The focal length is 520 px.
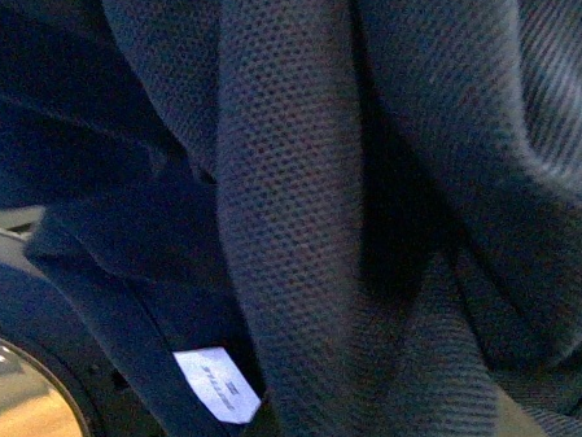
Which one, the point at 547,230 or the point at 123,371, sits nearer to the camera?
the point at 547,230

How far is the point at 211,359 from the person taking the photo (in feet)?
0.65

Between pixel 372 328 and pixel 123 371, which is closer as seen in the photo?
pixel 372 328

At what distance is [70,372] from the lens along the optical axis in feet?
1.70

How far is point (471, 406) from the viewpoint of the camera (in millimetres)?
61

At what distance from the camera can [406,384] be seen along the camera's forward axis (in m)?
0.06

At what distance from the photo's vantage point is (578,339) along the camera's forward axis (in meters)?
0.07

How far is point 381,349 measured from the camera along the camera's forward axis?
0.07 meters

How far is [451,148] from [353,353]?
0.089ft

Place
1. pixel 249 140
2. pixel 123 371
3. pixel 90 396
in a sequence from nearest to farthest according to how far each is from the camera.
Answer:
pixel 249 140, pixel 123 371, pixel 90 396

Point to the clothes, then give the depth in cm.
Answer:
(325, 178), 5.9 cm

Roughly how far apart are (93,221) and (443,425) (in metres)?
0.13

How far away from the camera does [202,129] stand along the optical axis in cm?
7.0

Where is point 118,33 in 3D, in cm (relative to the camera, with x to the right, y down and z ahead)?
(-2.3, -2.5, 6.9)

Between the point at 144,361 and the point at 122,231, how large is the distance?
2.71 inches

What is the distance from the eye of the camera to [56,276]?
0.18 metres

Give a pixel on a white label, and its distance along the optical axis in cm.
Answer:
(218, 383), 20.2 cm

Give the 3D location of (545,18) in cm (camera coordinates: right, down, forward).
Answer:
(3.2, -2.5, 6.3)

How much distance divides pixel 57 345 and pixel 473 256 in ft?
1.70
